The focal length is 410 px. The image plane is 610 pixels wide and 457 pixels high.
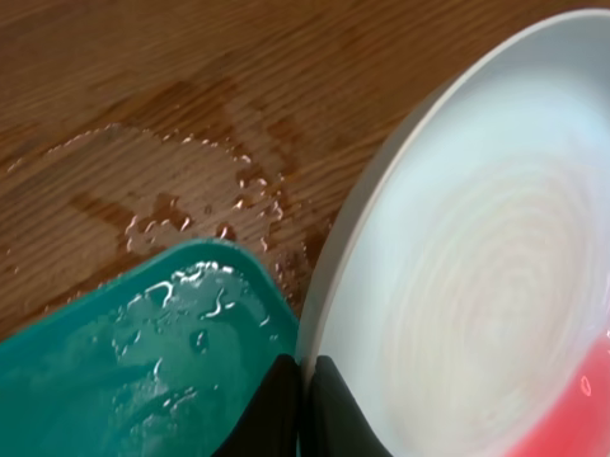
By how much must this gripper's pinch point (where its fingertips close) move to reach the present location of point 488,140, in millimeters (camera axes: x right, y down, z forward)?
(56, -60, 27)

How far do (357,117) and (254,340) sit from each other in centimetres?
20.9

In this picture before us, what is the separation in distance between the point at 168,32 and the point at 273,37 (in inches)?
3.54

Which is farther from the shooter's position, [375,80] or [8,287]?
[375,80]

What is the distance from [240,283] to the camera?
1.006 ft

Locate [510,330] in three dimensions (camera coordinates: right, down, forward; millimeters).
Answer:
(76, 38, 152)

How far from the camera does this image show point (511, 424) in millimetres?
165

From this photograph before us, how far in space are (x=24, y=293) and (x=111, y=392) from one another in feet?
0.297

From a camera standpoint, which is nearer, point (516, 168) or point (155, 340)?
point (516, 168)

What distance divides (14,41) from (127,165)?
13.4 cm

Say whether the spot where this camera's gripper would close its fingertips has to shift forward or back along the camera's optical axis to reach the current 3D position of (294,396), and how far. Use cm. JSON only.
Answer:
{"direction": "back", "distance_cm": 2.1}

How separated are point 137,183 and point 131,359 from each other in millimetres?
128

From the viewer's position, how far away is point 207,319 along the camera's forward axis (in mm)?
296

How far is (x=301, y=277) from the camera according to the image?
0.321m

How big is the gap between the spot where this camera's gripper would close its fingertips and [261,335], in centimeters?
21.3

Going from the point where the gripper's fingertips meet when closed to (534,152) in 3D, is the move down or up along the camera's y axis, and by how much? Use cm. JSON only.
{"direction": "up", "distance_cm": 5.8}

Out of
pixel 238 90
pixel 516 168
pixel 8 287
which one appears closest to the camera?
pixel 516 168

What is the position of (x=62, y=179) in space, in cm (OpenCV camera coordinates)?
(-17.9, -3.6, 30.1)

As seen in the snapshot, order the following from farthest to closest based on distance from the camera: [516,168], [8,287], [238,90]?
[238,90] > [8,287] > [516,168]

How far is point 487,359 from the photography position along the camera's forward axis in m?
0.151

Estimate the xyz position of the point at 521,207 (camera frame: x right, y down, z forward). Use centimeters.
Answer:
(7.2, -0.7, 13.8)

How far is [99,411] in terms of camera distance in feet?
0.883

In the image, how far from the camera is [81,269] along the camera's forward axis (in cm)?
29.0

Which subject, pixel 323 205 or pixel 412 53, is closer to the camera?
pixel 323 205

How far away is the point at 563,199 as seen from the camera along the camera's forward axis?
0.143 metres

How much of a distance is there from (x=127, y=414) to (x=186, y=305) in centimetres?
8.0

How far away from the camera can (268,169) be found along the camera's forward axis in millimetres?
336
